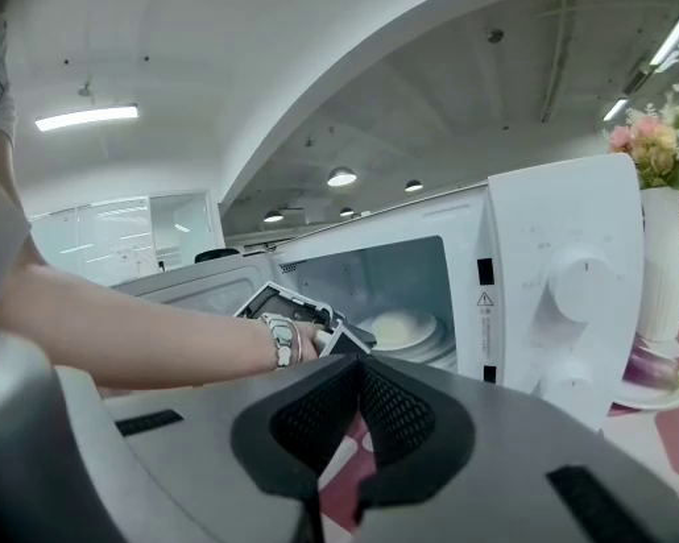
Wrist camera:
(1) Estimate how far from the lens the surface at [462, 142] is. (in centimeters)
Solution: Roughly 316.8 centimeters.
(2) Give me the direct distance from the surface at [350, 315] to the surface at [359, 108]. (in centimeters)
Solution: It comes to 305.8 centimeters.
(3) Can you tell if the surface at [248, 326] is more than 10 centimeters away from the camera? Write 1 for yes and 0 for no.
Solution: 1
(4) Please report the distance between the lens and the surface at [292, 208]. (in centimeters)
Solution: The camera is 441.1 centimeters from the surface at [292, 208].
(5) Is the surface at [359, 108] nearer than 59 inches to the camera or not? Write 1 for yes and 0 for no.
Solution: 0
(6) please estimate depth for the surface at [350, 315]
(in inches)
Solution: 18.9 inches from the camera.
